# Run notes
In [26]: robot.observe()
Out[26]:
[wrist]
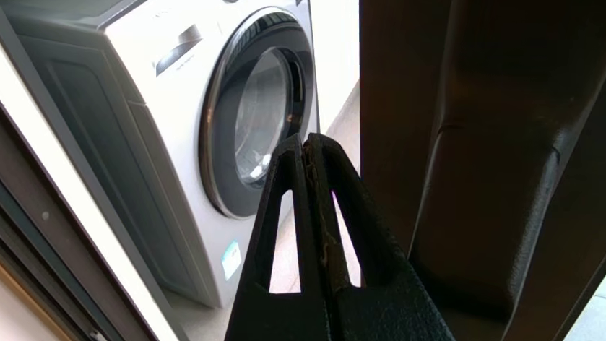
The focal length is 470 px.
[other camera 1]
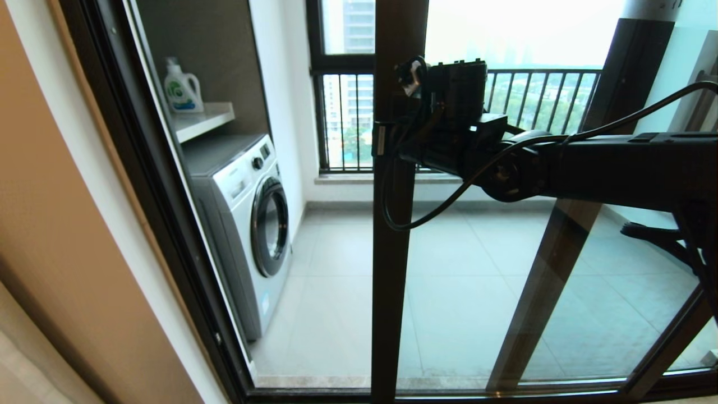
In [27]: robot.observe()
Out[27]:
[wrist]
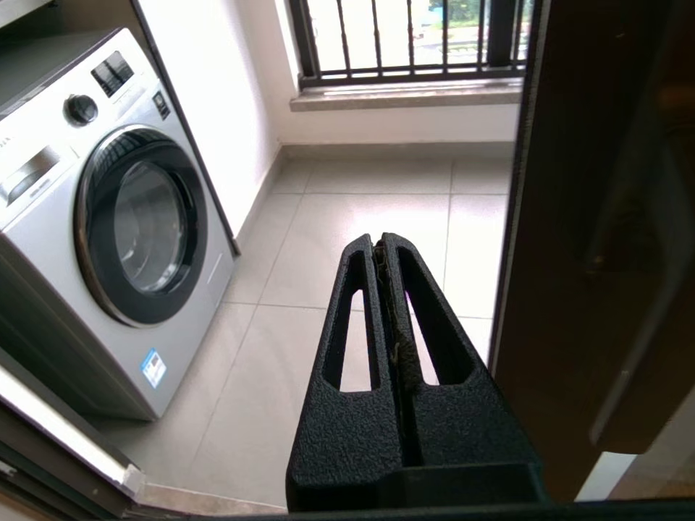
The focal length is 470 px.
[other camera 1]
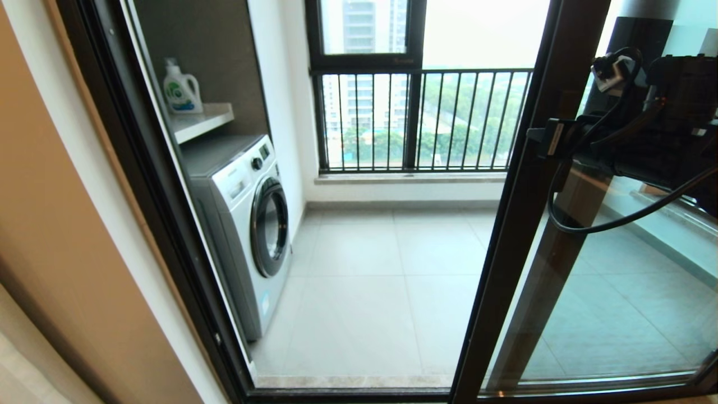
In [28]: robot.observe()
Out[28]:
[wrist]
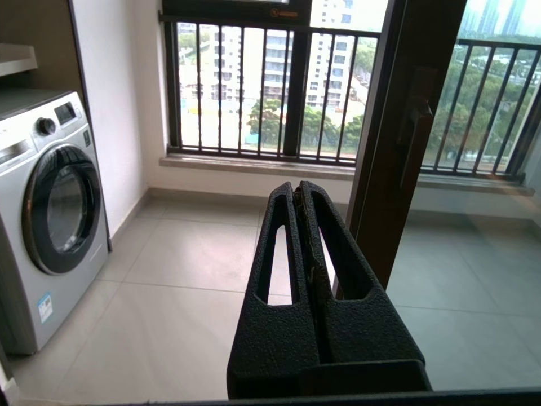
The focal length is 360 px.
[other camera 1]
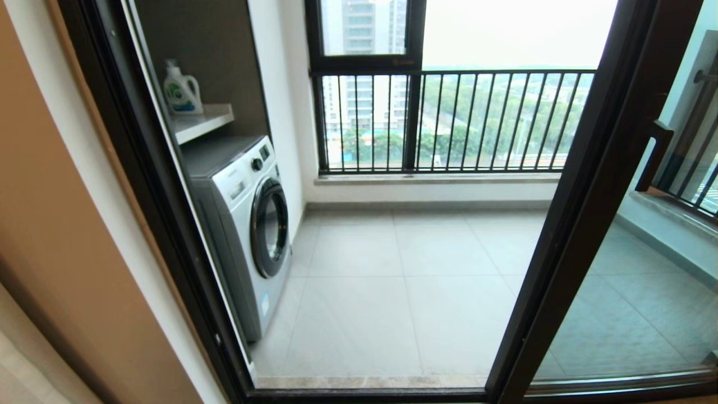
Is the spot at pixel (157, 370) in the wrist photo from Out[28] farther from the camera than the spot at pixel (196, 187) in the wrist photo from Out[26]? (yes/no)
Yes.
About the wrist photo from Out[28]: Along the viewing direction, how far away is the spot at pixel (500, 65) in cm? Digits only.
204.3
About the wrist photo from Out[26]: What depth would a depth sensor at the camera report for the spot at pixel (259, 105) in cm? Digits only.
109.6
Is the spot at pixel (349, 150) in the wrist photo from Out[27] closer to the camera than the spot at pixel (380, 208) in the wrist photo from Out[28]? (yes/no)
No.
